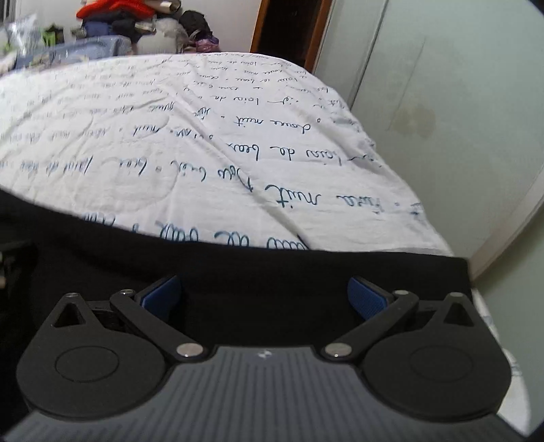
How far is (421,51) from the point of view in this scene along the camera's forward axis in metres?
0.458

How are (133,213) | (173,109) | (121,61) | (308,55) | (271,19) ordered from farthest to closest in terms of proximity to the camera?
(271,19), (308,55), (121,61), (173,109), (133,213)

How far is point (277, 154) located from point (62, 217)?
0.202 m

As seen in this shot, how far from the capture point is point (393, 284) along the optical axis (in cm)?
15.9

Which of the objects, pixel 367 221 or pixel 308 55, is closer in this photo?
pixel 367 221

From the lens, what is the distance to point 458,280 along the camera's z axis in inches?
6.66

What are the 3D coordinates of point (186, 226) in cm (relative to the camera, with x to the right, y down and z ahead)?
(-5.5, 0.5, 17.1)

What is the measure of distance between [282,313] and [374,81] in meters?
0.843

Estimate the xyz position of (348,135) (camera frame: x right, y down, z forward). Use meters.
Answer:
(0.094, -0.095, 0.268)

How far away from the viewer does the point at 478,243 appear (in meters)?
0.329

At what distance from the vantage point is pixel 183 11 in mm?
1797

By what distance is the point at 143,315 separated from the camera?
71 millimetres

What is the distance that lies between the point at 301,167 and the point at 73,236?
0.201 m

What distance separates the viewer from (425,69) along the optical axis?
18.16 inches

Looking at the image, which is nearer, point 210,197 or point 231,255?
point 231,255

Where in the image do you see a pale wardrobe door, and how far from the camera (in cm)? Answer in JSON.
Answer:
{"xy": [442, 101], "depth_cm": 42.3}

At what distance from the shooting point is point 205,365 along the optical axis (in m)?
0.050

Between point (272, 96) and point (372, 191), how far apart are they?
0.224 metres
